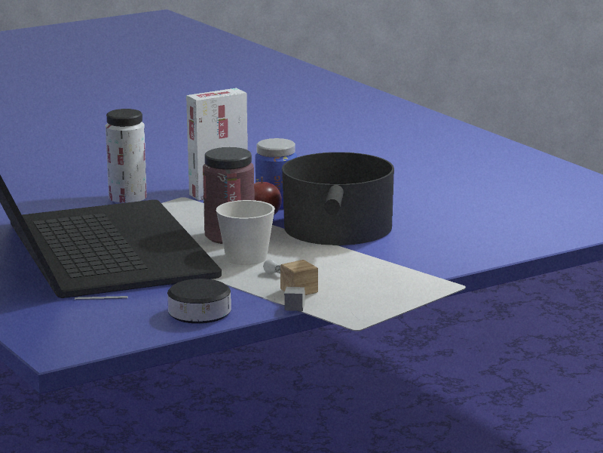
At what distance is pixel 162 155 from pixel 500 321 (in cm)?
118.6

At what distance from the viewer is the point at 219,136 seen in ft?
9.64

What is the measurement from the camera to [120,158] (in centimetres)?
290.4

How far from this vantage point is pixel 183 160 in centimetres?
316.7

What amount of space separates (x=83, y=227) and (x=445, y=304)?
157.2 centimetres

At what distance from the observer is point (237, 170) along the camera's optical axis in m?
2.71

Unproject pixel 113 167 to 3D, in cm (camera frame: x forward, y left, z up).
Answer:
(291.5, 29.8, 9.3)

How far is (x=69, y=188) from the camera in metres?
3.02

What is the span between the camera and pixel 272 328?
246.8 centimetres

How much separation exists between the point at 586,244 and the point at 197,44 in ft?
4.82

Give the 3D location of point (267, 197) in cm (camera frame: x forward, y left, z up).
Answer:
(283.1, 5.2, 4.5)

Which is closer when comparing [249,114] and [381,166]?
[381,166]

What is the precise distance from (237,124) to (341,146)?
13.43 inches

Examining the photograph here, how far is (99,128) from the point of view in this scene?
11.032ft

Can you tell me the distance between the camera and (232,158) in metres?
2.71

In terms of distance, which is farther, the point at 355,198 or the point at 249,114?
the point at 249,114
